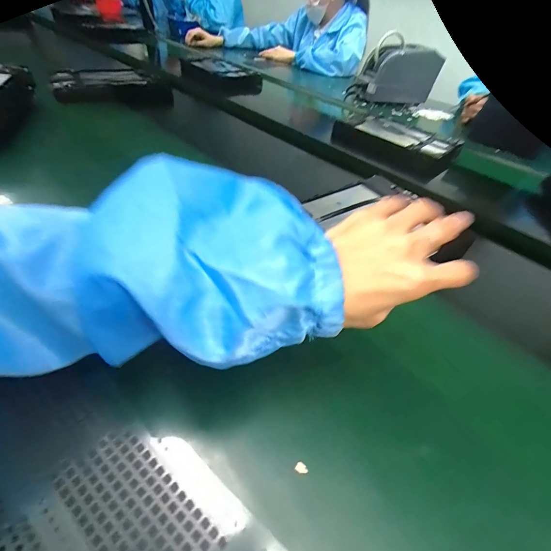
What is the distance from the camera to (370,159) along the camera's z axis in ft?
2.04

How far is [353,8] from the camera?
116.7 centimetres

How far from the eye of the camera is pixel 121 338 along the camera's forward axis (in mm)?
163

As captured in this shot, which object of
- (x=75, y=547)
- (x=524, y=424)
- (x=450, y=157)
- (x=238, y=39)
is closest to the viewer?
(x=75, y=547)

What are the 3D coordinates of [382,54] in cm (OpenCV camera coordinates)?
(30.6, -63.2, 82.7)

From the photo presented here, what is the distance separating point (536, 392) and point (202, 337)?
0.89 m

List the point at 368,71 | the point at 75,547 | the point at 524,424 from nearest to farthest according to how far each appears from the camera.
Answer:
the point at 75,547 < the point at 524,424 < the point at 368,71

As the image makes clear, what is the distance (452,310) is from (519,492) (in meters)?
0.41

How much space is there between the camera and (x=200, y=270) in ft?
0.47

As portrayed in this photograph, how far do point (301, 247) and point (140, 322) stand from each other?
9.7 cm

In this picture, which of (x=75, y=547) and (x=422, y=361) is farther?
(x=422, y=361)

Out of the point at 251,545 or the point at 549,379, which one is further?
the point at 549,379

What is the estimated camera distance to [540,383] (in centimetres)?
69.2

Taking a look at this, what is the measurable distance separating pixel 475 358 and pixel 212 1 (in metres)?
2.12

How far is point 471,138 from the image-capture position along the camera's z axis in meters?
0.73

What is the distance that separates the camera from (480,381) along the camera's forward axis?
75.2 centimetres

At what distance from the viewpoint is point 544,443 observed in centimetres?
64.2

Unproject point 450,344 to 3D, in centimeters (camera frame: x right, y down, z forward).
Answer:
(48.4, 19.0, 79.9)

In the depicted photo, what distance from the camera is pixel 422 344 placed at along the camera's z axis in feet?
2.69

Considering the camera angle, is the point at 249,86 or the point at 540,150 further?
the point at 249,86

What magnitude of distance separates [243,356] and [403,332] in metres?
0.79

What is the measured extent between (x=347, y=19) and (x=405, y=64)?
57.1 cm

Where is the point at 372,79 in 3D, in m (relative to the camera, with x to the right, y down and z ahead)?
(0.283, -0.576, 0.847)
